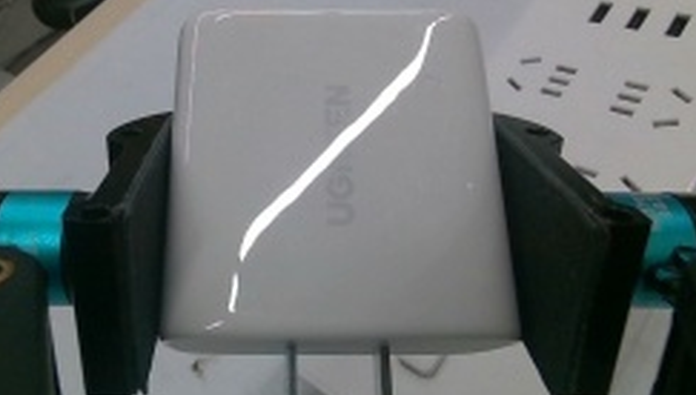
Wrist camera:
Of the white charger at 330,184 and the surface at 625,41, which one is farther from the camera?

The surface at 625,41.

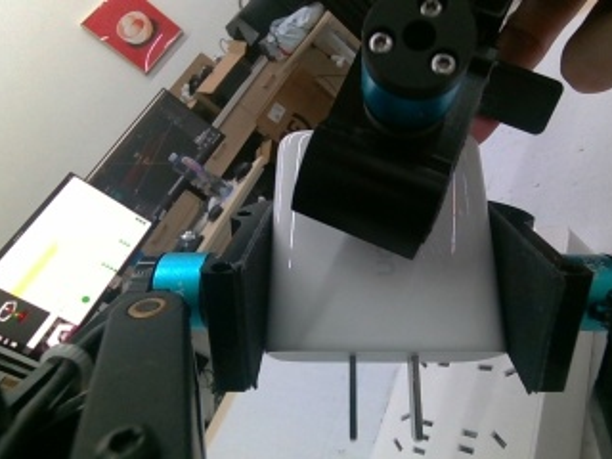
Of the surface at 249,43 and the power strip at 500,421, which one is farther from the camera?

The surface at 249,43.

